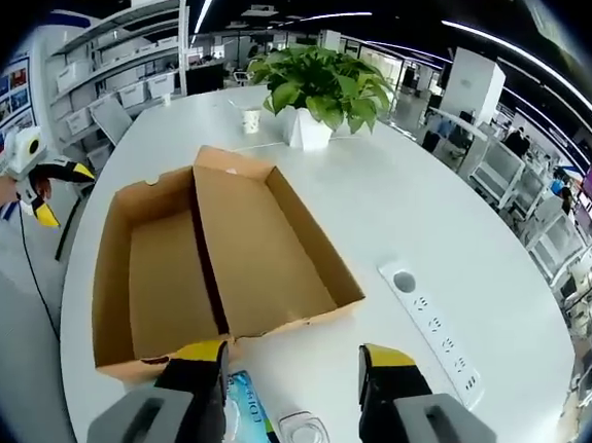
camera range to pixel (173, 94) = 159 cm
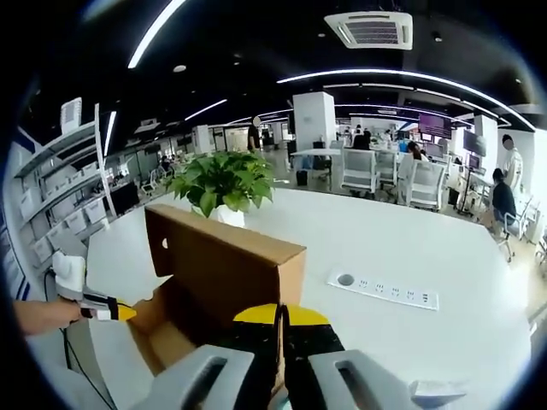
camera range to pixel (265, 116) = 536 cm
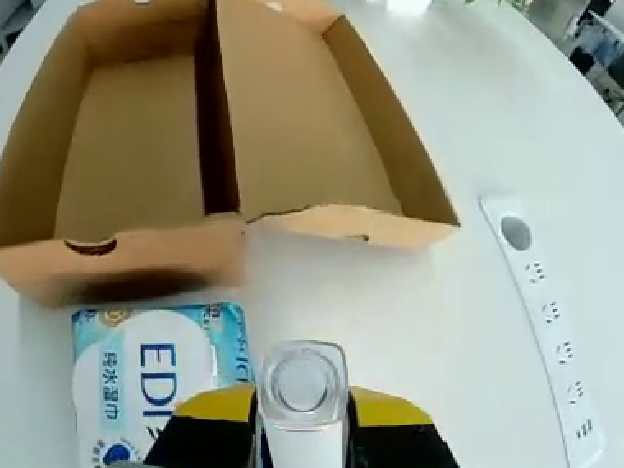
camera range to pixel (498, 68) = 48 cm
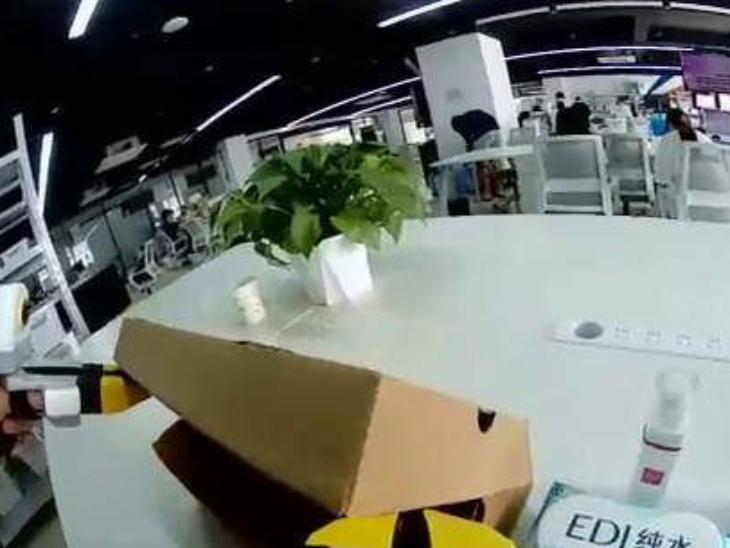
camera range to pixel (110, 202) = 540 cm
